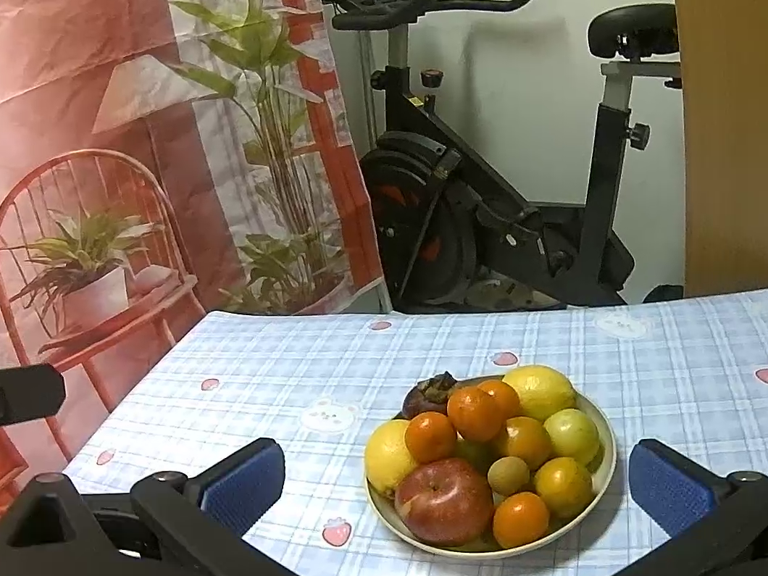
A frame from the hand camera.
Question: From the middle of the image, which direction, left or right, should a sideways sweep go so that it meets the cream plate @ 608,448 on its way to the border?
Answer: Right

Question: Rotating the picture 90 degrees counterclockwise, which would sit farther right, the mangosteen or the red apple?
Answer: The red apple

